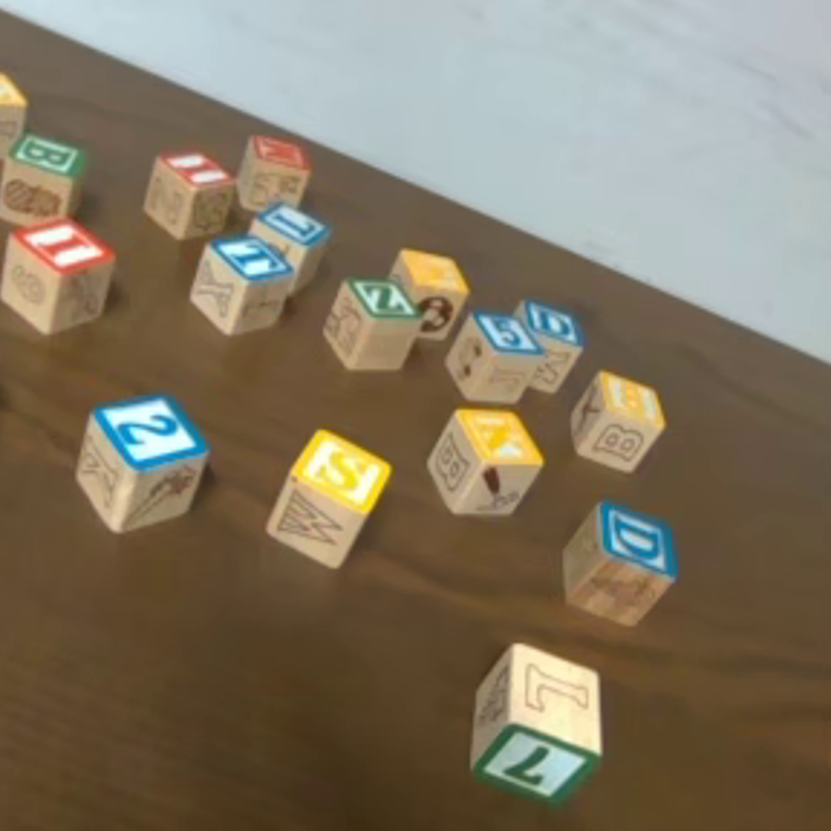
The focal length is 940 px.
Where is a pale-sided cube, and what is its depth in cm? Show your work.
Position in the image: (145, 448)
Edge pixels: (78, 479), (206, 444)
Span in the image = √((206 - 78)² + (479 - 444)²) = 133 px
Physical span ≈ 4.5 cm
Distance from the camera = focal length × physical span / span in the image = 940 × 4.5 / 133 = 31.8 cm
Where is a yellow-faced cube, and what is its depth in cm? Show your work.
Position in the image: (339, 477)
Edge pixels: (300, 549), (356, 445)
Span in the image = √((356 - 300)² + (549 - 445)²) = 118 px
Physical span ≈ 4.1 cm
Distance from the camera = focal length × physical span / span in the image = 940 × 4.1 / 118 = 32.7 cm
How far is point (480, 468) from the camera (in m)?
0.361
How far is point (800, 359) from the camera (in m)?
0.621
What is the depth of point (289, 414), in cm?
38.7
